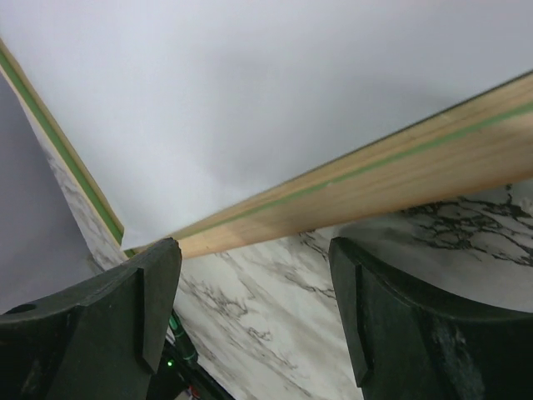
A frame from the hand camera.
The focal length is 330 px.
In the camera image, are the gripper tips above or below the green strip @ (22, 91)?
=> In the camera image, the gripper tips are below the green strip @ (22, 91).
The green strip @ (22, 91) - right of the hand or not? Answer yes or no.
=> no
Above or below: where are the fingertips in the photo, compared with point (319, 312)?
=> In the photo, the fingertips are above point (319, 312).
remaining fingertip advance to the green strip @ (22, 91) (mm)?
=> The green strip @ (22, 91) is 250 millimeters ahead.
